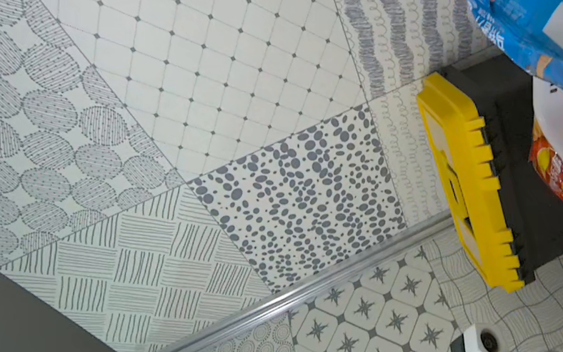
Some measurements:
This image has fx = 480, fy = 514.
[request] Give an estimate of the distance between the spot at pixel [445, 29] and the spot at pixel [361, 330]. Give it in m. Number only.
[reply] 0.607
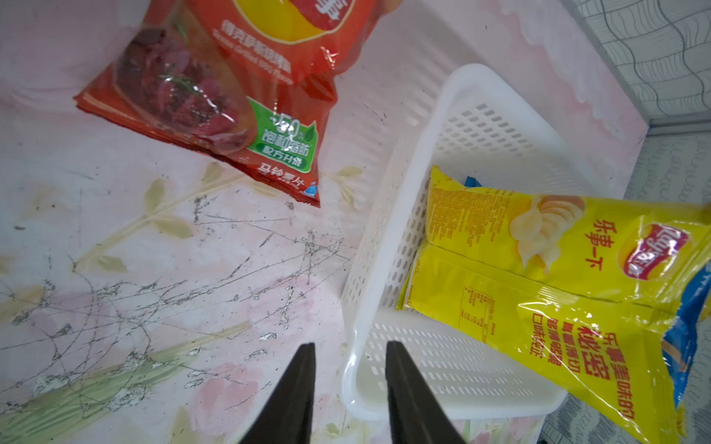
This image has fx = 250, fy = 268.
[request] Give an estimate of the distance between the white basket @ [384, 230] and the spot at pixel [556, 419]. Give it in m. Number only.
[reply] 0.769
